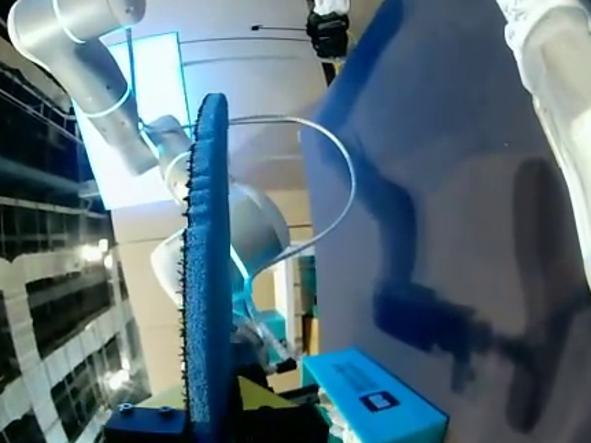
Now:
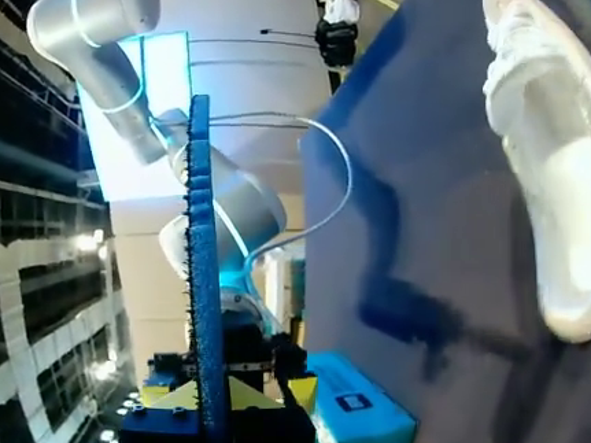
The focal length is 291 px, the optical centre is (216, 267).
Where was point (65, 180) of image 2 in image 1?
[66, 191]
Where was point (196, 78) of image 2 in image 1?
[190, 78]
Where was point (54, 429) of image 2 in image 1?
[71, 442]
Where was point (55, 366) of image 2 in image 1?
[68, 378]
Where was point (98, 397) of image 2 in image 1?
[113, 406]
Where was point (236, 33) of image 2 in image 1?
[227, 31]
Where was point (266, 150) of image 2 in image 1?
[265, 148]
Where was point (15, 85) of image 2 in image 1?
[10, 100]
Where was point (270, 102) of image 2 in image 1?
[266, 98]
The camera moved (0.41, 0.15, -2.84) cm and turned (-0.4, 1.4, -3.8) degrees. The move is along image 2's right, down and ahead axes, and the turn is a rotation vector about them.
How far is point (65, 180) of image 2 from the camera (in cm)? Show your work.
Same point in image 1: (66, 191)
Lens distortion: too large to triangulate
Estimated depth ~ 525.2 cm
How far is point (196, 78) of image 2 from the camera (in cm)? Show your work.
Same point in image 1: (190, 78)
Lens distortion: too large to triangulate
Estimated depth ~ 186.9 cm
